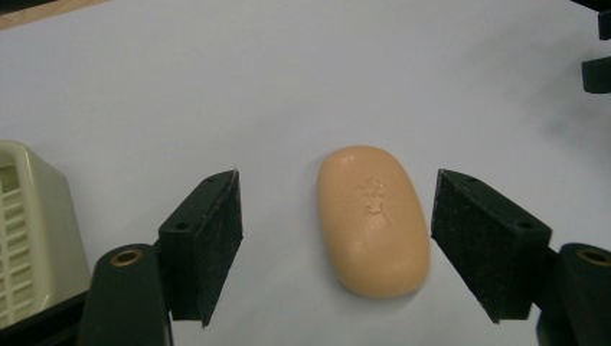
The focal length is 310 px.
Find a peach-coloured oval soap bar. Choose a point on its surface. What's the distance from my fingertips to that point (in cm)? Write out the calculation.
Where the fingertips would meet: at (332, 193), depth ≈ 11.4 cm
Peach-coloured oval soap bar: at (372, 218), depth ≈ 16.3 cm
Ahead = object depth - fingertip depth = 16.3 - 11.4 = 4.9 cm
Right of the fingertips ≈ 2.5 cm
Down from the fingertips ≈ 1.6 cm
Straight-line distance = sqrt(ahead^2 + right^2 + down^2) = sqrt(4.9^2 + 2.5^2 + 1.6^2) = 5.7 cm
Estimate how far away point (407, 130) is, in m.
0.232
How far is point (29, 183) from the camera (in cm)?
16.0
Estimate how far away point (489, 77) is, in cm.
27.0
